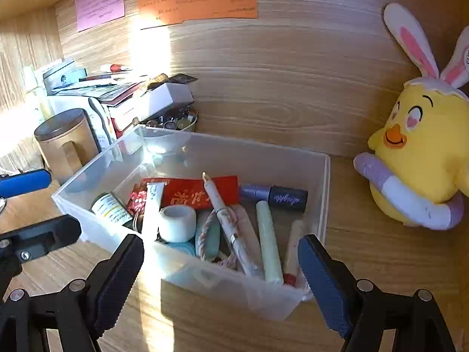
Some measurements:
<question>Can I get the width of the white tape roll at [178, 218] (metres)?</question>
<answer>0.037m.</answer>
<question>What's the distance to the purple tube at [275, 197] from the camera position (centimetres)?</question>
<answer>25.8cm.</answer>
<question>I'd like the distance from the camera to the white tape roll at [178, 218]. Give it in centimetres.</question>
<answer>22.0cm.</answer>
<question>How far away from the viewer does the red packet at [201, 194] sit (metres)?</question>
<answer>0.268m.</answer>
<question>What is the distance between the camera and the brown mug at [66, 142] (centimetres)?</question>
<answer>27.1cm.</answer>
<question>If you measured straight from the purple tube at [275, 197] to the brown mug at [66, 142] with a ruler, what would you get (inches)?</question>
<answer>11.3in.</answer>
